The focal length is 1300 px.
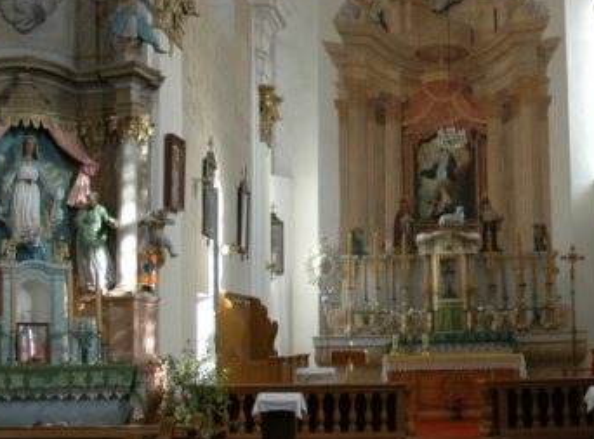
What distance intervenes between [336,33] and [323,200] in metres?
3.73

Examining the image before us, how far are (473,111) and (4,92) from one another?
13761 mm

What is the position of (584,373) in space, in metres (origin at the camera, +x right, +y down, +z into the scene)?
(5.08, 2.74, 22.76)

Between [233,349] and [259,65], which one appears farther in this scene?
[259,65]

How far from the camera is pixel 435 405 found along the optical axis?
19238 mm

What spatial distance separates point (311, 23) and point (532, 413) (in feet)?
49.9

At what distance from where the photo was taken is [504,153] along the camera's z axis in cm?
2580

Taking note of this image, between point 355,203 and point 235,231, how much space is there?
19.6ft

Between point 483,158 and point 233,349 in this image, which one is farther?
point 483,158

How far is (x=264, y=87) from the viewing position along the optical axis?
78.7ft

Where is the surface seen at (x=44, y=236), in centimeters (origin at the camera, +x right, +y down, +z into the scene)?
(-264, 18, 1410)

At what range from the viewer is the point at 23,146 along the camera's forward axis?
558 inches

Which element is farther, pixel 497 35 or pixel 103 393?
pixel 497 35

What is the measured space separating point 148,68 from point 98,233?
1.86 m

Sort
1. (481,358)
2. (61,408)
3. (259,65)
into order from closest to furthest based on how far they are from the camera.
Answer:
1. (61,408)
2. (481,358)
3. (259,65)

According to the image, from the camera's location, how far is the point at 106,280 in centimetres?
1427

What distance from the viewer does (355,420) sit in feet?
47.9

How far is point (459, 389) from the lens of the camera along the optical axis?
19.0m

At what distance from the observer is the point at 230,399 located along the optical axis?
1499 centimetres

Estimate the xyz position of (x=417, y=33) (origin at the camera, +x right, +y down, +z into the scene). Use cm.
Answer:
(245, -379, 2638)

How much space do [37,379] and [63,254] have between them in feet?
5.72

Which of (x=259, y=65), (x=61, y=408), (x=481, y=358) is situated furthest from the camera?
(x=259, y=65)

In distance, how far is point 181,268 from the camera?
1618cm
